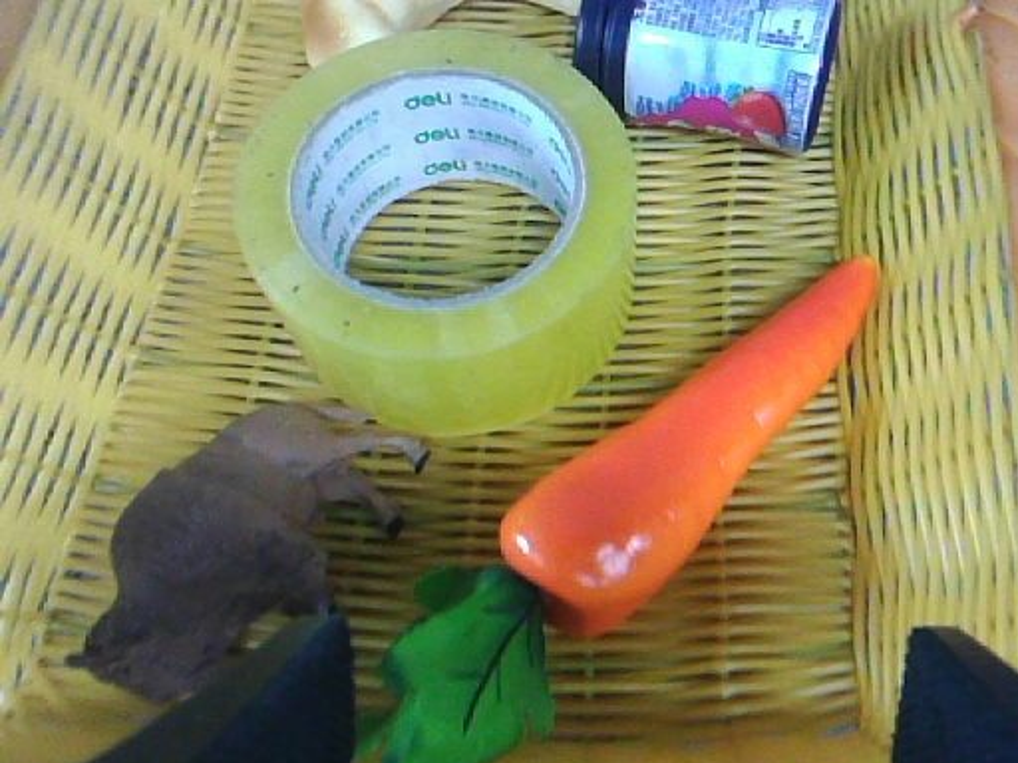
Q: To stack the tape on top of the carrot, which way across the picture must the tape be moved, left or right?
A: right
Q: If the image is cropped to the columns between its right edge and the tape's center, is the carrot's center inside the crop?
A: yes
